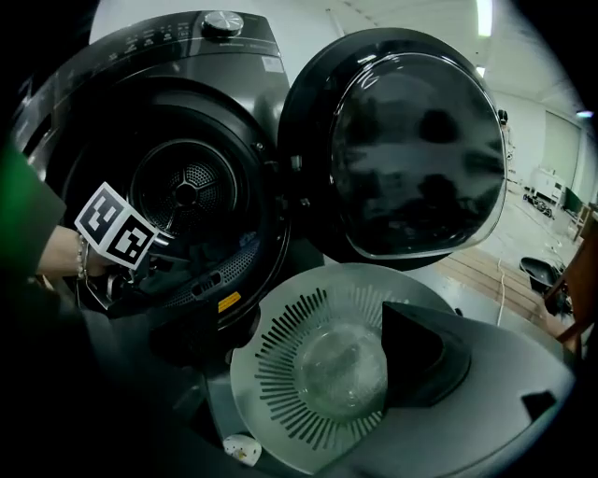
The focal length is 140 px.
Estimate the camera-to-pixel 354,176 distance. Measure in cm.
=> ~16.7 cm
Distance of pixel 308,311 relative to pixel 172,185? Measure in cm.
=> ~71.7 cm
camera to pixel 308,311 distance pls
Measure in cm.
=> ~34.1 cm
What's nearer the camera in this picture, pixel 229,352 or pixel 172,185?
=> pixel 229,352
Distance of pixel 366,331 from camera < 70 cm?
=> yes
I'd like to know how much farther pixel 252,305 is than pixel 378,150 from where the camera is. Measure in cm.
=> ~15.8 cm
